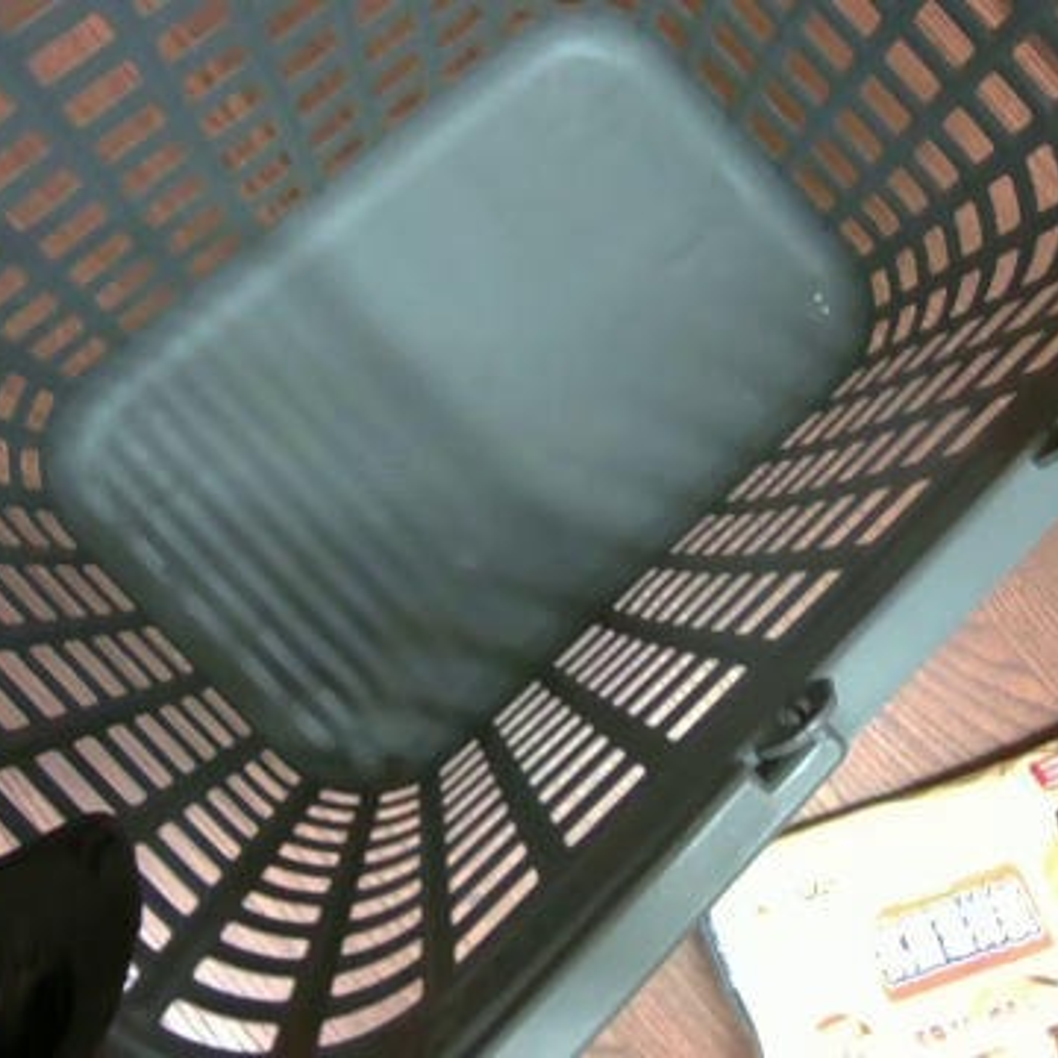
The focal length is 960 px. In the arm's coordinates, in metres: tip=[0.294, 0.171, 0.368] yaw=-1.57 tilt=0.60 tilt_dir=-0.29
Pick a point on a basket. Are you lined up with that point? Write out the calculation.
Basket: at (398, 401)
Going straight down, the gripper lands at: (467, 689)
Gap right in the picture ≈ -0.036 m
Gap up in the picture ≈ 0.134 m
Picture right, in the arm's axes = (cos(yaw), sin(yaw)) = (cos(-1.57), sin(-1.57)) = (0.001, -1.000)
Picture up, in the arm's axes = (-sin(yaw), cos(yaw)) = (1.000, 0.001)
Move = gap right × picture right + gap up × picture up = -0.036 × (0.001, -1.000) + 0.134 × (1.000, 0.001) = (0.134, 0.036) m
Goal = tip + move = (0.294, 0.171) + (0.134, 0.036) = (0.428, 0.207) m
Distance to move = √(0.134² + 0.036²) = 0.139 m
Lined up (within 0.02 m)? 0.139 ≥ 0.02, so no
